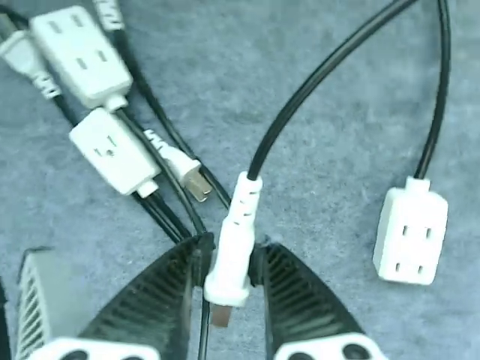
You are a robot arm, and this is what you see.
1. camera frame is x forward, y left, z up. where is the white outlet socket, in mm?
[178, -84, -26]
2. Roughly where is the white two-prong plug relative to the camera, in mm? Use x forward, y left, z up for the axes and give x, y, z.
[116, 7, -28]
